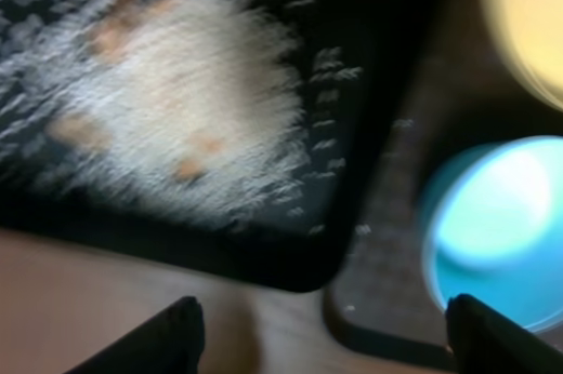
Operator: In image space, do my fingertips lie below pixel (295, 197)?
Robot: Yes.
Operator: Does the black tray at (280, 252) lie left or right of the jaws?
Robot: Left.
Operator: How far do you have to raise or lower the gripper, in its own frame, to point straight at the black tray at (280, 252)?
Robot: Down: 6.1 cm.
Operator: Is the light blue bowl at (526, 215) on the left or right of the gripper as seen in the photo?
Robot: Right.
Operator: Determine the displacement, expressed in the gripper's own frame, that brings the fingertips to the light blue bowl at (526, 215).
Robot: Right: 14.0 cm, down: 4.9 cm and forward: 13.8 cm.
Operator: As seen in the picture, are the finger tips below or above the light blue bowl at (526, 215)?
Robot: Below.
